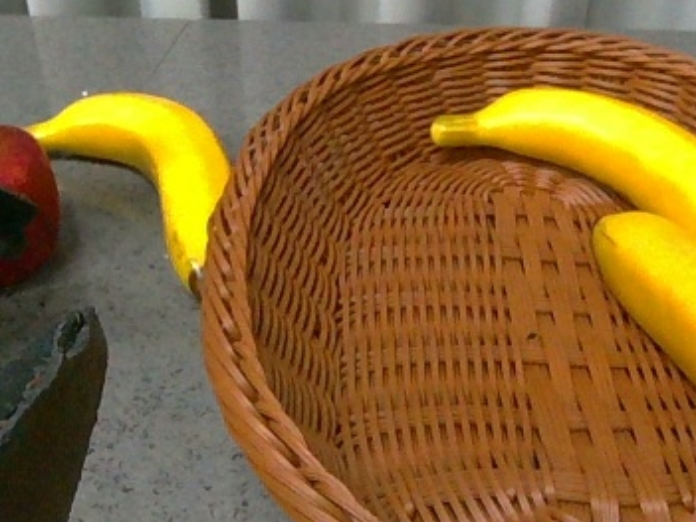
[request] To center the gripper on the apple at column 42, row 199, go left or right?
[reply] I'm going with left.
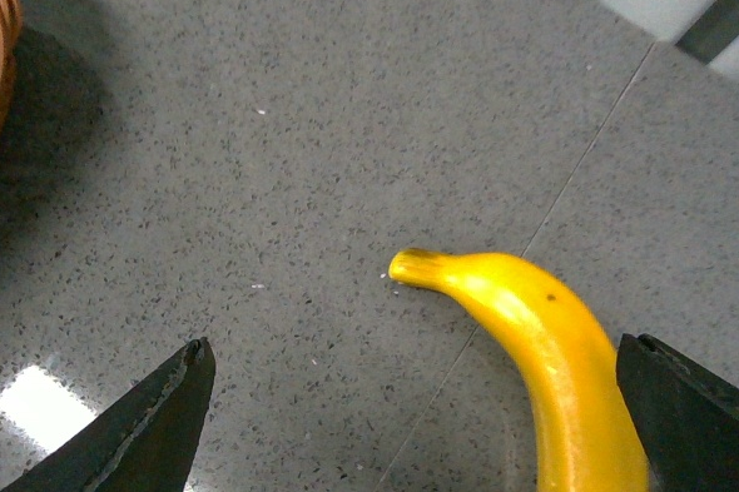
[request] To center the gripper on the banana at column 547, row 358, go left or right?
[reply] I'm going with right.
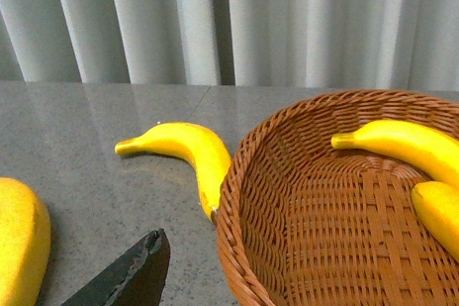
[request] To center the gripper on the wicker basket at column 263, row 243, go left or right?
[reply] I'm going with left.
